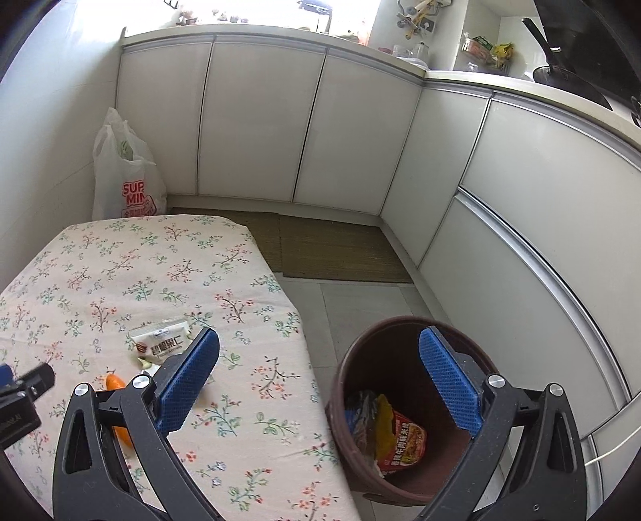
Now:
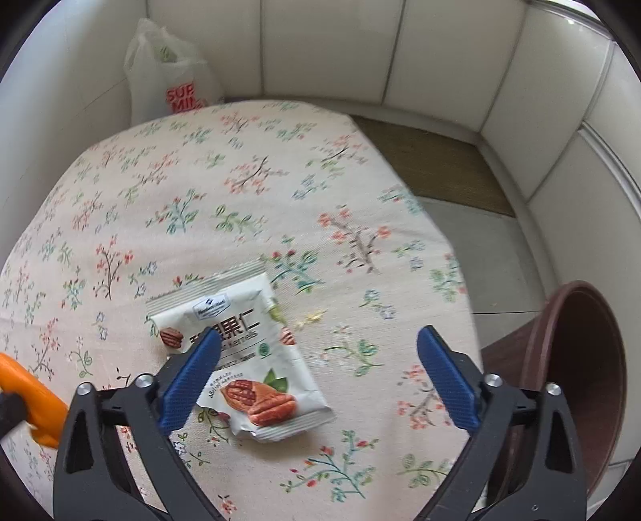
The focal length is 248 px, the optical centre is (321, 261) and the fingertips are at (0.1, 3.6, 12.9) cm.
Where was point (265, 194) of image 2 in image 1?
[188, 283]
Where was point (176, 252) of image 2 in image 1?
[142, 310]
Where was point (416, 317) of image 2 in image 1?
[262, 343]
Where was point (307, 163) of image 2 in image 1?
[213, 264]
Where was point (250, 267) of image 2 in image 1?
[179, 318]
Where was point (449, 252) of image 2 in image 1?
[291, 312]
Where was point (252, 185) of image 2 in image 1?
[182, 277]
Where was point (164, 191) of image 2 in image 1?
[132, 275]
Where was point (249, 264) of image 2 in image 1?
[179, 316]
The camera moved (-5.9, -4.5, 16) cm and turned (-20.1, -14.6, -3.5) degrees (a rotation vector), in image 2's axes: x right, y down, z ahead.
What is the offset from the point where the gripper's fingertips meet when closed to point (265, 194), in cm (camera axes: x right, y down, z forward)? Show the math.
Same point in image 1: (188, 283)
Lens distortion: too large to triangulate
Estimated depth ≈ 19.6 cm
Right of the camera ≈ -4.6 cm
Down from the camera ≈ -5.5 cm
Offset = (right, down, depth) - fingertips = (-4.6, -5.5, 19.6) - (0.1, 3.6, 12.9) = (-4.7, -9.1, 6.7) cm
Between the fingers? no
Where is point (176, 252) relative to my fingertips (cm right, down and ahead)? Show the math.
Same point in image 1: (142, 310)
Lens distortion: too large to triangulate
Estimated depth ≈ 16.1 cm
Right of the camera ≈ -10.7 cm
Down from the camera ≈ -0.7 cm
Offset = (right, down, depth) - fingertips = (-10.7, -0.7, 16.1) - (0.1, 3.6, 12.9) = (-10.8, -4.3, 3.2) cm
Between the fingers? no
